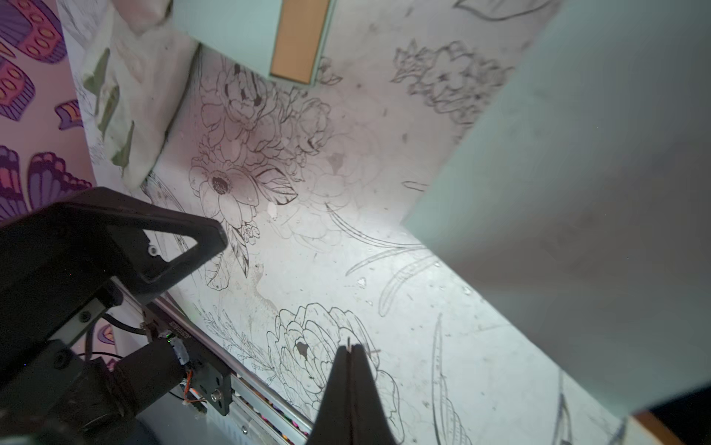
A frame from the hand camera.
Need depth of the point at (349, 368) from the camera. Report lengths in centimeters. Answer in a sentence.
The z-distance from the camera to the point at (349, 368) is 8.1 centimetres.

Need depth of the point at (494, 330) from the camera. Report lengths in centimeters. Answer in a sentence.
The z-distance from the camera to the point at (494, 330) is 13.0 centimetres.

Need depth of the point at (222, 389) from the camera. Report lengths in centimeters. Answer in a sentence.
The z-distance from the camera to the point at (222, 389) is 29.7 centimetres.

Need depth of the point at (603, 250) from the camera. Report lengths in centimeters. Answer in a sentence.
The z-distance from the camera to the point at (603, 250) is 7.4 centimetres.

